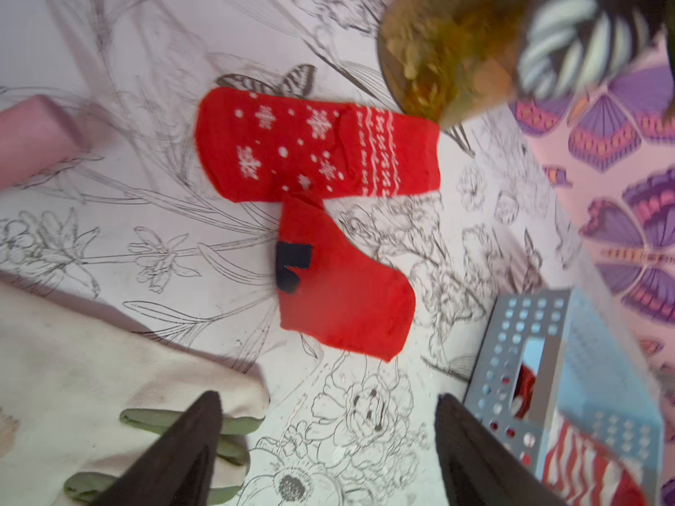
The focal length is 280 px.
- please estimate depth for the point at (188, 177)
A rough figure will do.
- 19 cm
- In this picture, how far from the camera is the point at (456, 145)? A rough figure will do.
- 35 cm
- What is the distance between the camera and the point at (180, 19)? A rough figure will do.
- 20 cm
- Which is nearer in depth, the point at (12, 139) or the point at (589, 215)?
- The point at (12, 139)
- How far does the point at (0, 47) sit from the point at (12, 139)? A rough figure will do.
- 7 cm
